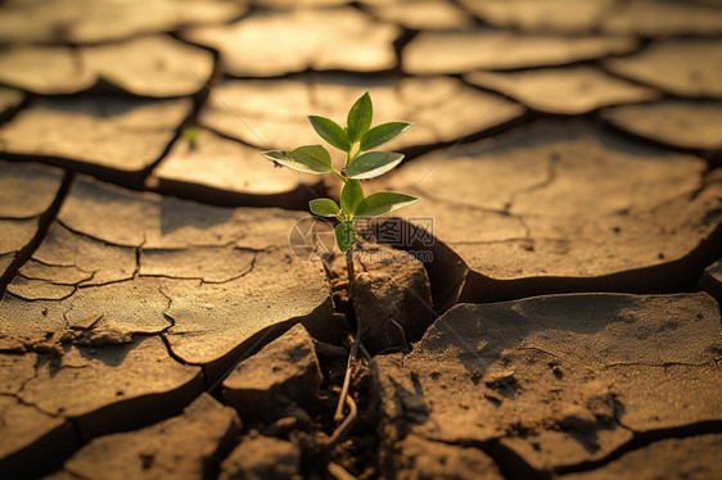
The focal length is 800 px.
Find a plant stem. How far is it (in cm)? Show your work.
Pixel: (350, 272)
Edges: (350, 248), (351, 300)
Apparent span = √((351 − 350)² + (300 − 248)²) = 52 px
Actual span ≈ 2.2 cm
Distance from the camera = focal length × actual span / apparent span = 800 × 2.2 / 52 = 33.8 cm
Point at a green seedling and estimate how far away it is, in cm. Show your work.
Pixel: (351, 171)
Edges: (352, 280), (356, 100)
Apparent span = √((356 − 352)² + (280 − 100)²) = 180 px
Actual span ≈ 7.2 cm
Distance from the camera = focal length × actual span / apparent span = 800 × 7.2 / 180 = 32.0 cm
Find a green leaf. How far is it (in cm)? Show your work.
Pixel: (303, 159)
Edges: (261, 154), (330, 162)
Apparent span = √((330 − 261)² + (162 − 154)²) = 69 px
Actual span ≈ 2.8 cm
Distance from the camera = focal length × actual span / apparent span = 800 × 2.8 / 69 = 32.5 cm
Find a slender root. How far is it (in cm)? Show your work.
Pixel: (346, 383)
Edges: (337, 422), (355, 342)
Apparent span = √((355 − 337)² + (422 − 342)²) = 82 px
Actual span ≈ 3.0 cm
Distance from the camera = focal length × actual span / apparent span = 800 × 3.0 / 82 = 29.3 cm
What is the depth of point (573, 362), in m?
0.307
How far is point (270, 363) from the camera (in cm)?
29.3
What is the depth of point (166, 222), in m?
0.374
